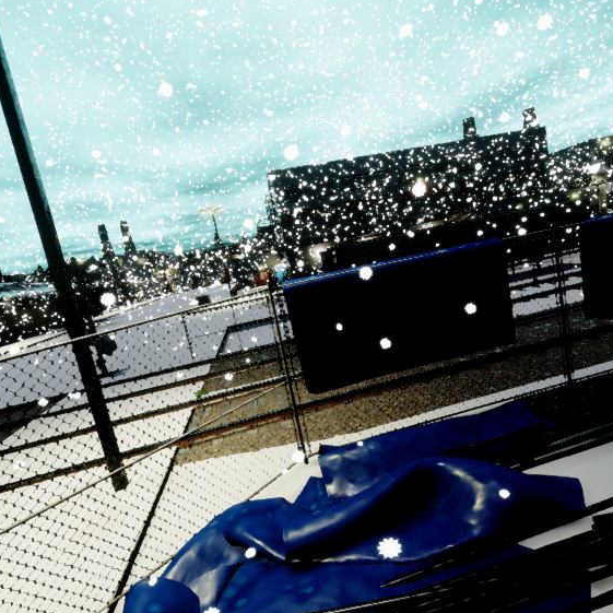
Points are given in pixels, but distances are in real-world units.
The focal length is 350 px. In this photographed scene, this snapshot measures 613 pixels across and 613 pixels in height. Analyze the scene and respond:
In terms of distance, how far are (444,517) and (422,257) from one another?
12.6 ft

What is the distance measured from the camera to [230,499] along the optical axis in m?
5.63

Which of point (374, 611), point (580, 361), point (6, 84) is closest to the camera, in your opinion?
point (374, 611)

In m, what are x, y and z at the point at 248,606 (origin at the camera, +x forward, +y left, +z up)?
(3.71, 0.60, -3.12)

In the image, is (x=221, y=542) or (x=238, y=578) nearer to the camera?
(x=238, y=578)

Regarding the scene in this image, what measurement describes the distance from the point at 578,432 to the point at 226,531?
5245mm

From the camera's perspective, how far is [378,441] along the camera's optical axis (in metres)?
5.57

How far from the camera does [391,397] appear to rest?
7.71 m

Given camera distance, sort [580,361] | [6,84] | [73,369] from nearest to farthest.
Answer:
[6,84]
[580,361]
[73,369]

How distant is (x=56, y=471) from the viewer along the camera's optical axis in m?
7.19

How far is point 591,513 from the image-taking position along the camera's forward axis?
3932mm

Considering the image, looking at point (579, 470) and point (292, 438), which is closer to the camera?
point (579, 470)

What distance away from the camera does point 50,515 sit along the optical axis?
5950mm

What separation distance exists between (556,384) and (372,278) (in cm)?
470

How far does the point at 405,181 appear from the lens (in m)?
48.5

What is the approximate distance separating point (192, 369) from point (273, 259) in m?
42.9

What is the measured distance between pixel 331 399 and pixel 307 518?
3.78 metres

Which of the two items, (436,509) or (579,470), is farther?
(579,470)

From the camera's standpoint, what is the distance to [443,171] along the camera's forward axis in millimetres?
48949

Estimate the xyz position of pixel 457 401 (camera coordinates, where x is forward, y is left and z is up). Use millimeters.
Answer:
(7154, -3092, -1933)

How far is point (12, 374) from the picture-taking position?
21.9 meters

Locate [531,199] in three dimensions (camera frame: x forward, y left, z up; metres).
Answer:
(39.04, -25.50, 12.18)

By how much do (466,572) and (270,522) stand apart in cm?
240
